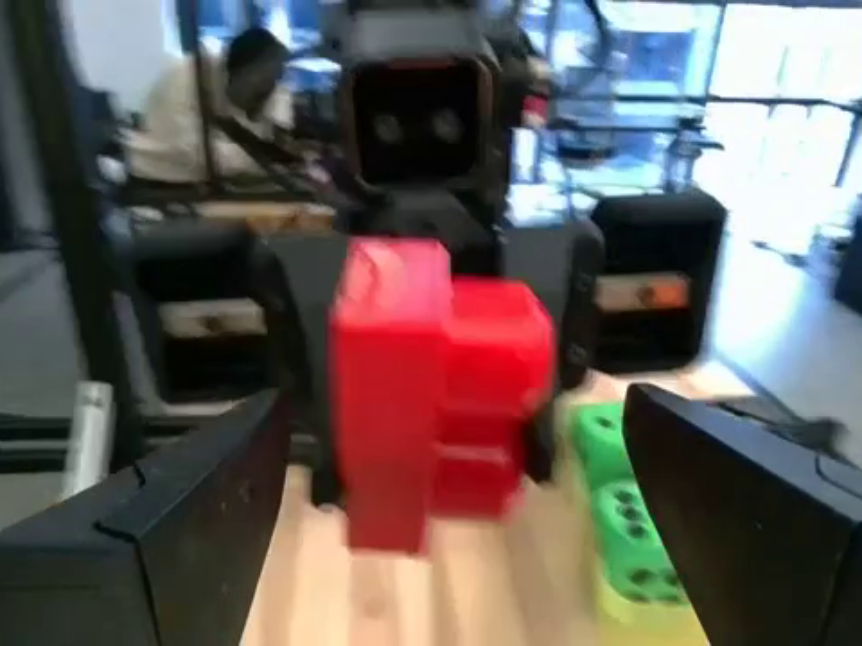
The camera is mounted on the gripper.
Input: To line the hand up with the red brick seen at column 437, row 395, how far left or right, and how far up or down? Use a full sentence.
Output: Before approaching the red brick seen at column 437, row 395, the arm must first move 0.007 metres to the left and 0.007 metres up.
